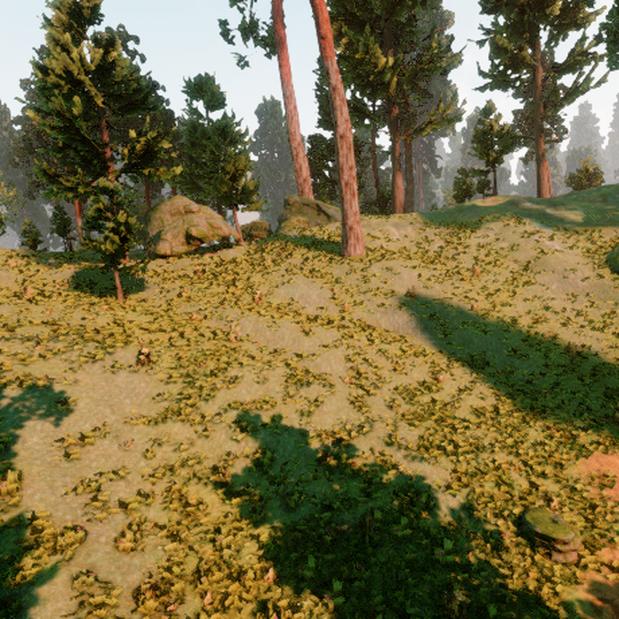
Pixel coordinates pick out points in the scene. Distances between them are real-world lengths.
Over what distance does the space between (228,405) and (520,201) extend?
34.1 meters

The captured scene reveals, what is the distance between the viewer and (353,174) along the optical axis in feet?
93.2

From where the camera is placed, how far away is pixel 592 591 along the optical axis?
1035 centimetres

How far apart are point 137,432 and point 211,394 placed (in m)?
2.70

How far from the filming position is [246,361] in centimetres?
1736

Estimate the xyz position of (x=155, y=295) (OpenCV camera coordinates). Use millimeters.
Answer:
(-8459, -716, 23920)

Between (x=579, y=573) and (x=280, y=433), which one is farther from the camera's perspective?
(x=280, y=433)

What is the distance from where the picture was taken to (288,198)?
44.5 m

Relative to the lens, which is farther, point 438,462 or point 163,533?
point 438,462

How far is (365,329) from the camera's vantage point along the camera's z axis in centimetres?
2175

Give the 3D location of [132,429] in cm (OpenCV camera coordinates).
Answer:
(-586, 402, 1421)

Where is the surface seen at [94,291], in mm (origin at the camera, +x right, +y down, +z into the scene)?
(-11937, -948, 24296)

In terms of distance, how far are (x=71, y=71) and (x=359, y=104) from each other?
111ft

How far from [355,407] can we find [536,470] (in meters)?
6.52

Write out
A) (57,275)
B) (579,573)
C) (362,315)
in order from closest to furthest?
(579,573) < (362,315) < (57,275)

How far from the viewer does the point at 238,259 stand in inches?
1202

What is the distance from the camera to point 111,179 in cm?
2859

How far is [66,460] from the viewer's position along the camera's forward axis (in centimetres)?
1231

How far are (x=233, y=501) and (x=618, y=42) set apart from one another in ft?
120

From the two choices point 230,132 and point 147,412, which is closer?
point 147,412

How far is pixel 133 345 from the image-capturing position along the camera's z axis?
1789 cm

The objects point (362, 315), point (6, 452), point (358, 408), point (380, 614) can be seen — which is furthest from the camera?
point (362, 315)

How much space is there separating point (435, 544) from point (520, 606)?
2.29m
